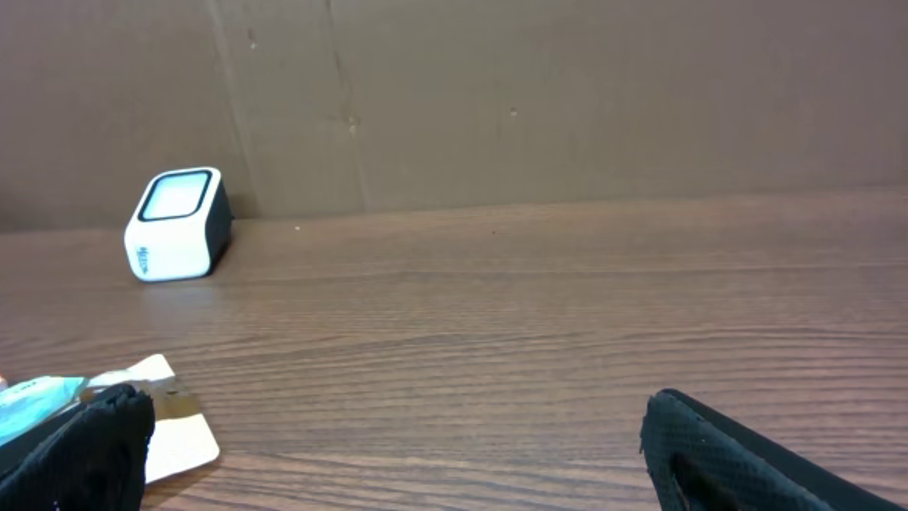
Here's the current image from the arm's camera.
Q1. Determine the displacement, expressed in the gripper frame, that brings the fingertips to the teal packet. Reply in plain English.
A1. The TCP reaches the teal packet after a tool-frame translation of 25.2 cm to the left, 16.4 cm down and 16.2 cm forward.

